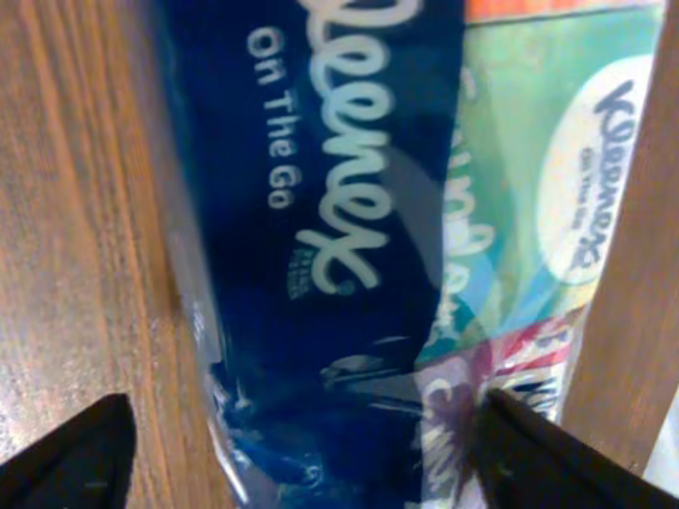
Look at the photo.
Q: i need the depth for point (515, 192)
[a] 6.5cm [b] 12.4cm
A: a
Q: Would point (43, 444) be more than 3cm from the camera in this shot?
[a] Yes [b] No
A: a
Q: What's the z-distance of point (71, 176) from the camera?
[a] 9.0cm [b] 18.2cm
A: a
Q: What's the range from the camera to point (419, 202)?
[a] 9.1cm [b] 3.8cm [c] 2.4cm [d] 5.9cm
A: d
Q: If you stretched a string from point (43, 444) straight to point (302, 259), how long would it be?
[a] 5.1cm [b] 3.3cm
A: a
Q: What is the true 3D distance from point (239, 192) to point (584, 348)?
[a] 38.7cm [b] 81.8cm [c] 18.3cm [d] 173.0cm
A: c
